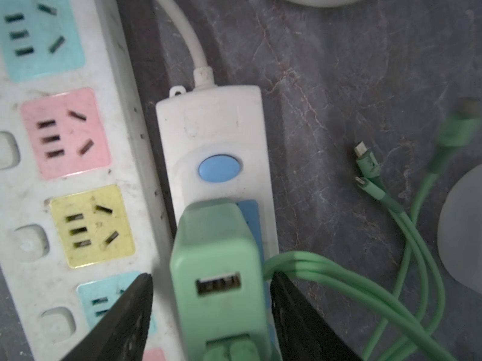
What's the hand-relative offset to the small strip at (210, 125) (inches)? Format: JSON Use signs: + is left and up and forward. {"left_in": 0.1, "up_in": 2.5, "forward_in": 1.4}
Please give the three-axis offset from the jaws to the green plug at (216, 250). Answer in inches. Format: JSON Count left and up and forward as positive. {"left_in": 0.0, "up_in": 1.5, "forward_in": -0.6}
